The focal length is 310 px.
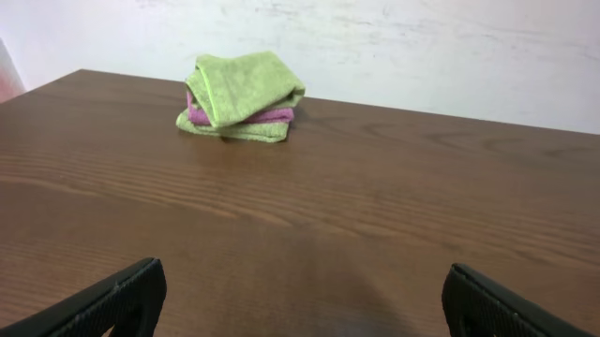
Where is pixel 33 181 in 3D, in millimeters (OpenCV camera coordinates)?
(-321, 15, 359)

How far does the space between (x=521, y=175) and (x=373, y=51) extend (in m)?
0.334

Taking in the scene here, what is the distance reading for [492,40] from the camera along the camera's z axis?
1.810 ft

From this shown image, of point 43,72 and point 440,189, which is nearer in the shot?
point 440,189

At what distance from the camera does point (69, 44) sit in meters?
0.656

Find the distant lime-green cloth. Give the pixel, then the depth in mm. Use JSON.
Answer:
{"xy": [242, 84], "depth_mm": 444}

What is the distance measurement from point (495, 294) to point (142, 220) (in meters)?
0.332

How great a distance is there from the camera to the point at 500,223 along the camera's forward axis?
0.360m

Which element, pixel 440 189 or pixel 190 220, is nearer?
pixel 190 220

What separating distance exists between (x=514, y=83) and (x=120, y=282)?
2.329ft

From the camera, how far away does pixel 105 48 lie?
65.1 cm

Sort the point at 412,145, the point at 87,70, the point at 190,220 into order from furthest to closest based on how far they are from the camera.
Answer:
1. the point at 87,70
2. the point at 412,145
3. the point at 190,220

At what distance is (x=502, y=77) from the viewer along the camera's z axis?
58.1cm

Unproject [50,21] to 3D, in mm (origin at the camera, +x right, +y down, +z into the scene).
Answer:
(-531, -312, 634)

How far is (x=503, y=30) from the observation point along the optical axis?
541 mm

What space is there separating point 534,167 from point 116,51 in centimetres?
82.5

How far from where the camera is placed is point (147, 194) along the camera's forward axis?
35.5 centimetres

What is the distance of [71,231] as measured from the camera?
302 mm

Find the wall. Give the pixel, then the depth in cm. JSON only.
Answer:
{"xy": [394, 37], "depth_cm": 57.1}
